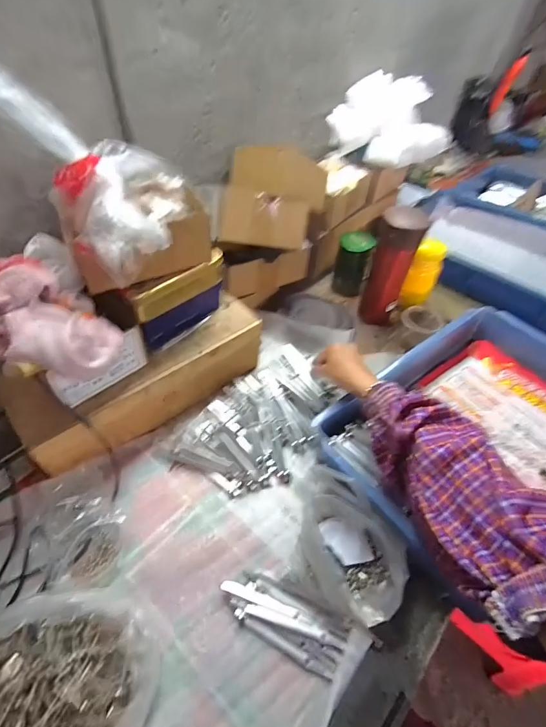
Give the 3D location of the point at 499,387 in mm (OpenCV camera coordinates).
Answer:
(383, 42, 621)

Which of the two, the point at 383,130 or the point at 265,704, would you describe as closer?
the point at 265,704

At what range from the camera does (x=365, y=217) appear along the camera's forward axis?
0.838 metres

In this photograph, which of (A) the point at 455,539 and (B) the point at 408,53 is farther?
(B) the point at 408,53

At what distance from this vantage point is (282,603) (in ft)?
1.293

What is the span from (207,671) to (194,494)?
0.604 feet

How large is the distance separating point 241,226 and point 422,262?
13.09 inches

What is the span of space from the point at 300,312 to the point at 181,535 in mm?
434

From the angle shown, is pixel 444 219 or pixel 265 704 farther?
pixel 444 219

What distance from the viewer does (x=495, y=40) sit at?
1.053m

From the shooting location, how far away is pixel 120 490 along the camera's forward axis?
456 mm

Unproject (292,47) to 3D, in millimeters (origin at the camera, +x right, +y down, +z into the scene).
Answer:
(29, -486, 570)

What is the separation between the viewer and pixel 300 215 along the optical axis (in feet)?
1.936

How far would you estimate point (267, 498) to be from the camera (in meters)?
0.478

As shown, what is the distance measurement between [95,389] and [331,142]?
0.691m

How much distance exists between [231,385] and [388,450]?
0.267m

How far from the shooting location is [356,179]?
723 millimetres

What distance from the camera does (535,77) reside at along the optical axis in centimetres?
138.0

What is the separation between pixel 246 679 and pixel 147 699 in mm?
96

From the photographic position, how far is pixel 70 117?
424 mm

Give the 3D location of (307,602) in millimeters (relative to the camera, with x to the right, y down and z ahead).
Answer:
(37, 264, 393)

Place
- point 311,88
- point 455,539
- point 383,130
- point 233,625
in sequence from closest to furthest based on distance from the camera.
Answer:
point 455,539 → point 233,625 → point 311,88 → point 383,130

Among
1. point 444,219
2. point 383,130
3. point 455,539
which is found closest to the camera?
point 455,539
